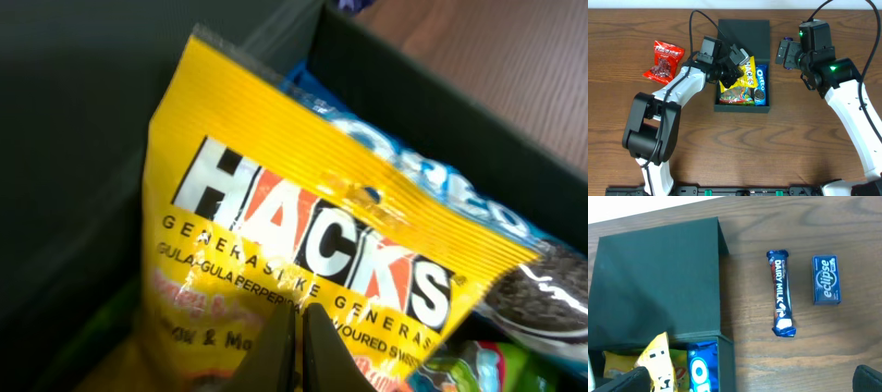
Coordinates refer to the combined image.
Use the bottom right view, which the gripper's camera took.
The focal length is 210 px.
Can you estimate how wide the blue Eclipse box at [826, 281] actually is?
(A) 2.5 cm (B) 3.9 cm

B

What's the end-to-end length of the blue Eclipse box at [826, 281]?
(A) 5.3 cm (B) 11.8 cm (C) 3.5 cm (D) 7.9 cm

D

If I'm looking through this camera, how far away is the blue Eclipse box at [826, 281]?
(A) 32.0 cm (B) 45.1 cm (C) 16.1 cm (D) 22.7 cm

A

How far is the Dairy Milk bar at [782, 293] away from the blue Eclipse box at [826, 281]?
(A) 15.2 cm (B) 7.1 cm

B

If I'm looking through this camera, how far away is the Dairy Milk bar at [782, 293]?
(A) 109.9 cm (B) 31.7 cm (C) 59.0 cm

B

